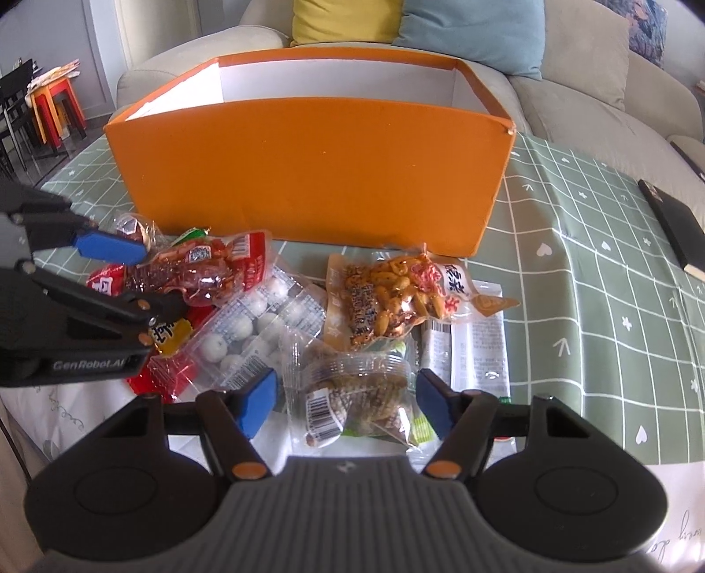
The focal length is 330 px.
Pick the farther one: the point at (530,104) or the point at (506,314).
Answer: The point at (530,104).
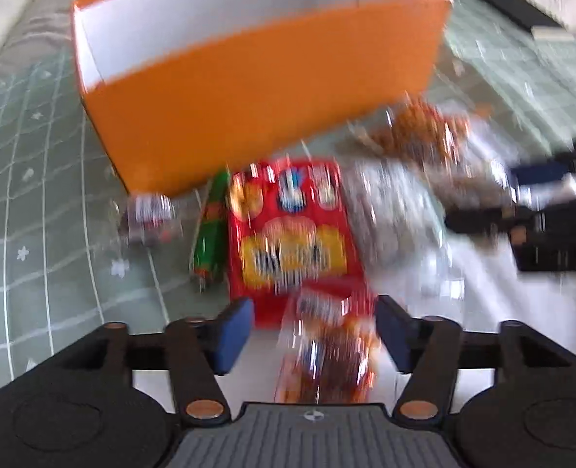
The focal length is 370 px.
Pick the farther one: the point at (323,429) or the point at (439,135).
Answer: The point at (439,135).
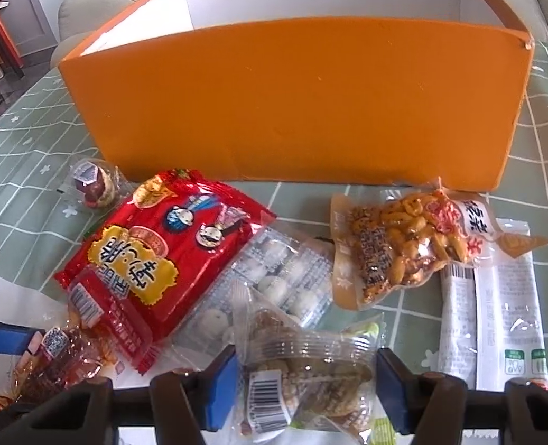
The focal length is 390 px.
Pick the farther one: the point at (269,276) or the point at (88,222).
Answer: The point at (88,222).
